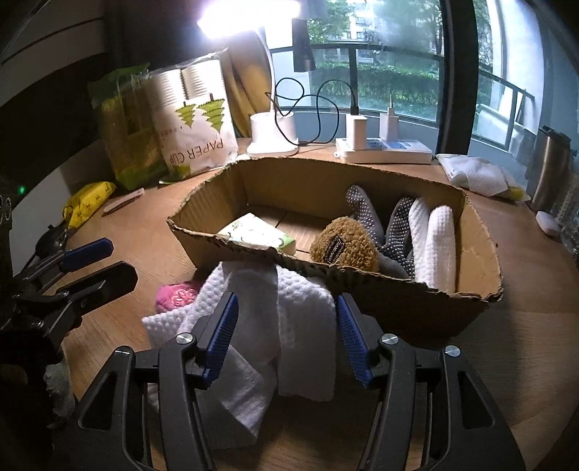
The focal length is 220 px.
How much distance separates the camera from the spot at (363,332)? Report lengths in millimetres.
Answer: 80 millimetres
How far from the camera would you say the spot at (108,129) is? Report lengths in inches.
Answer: 11 inches
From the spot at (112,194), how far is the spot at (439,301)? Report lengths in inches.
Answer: 23 inches
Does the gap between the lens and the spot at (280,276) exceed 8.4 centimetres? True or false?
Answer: true
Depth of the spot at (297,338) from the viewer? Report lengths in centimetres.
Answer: 11 centimetres
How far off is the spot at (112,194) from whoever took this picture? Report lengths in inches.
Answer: 15 inches
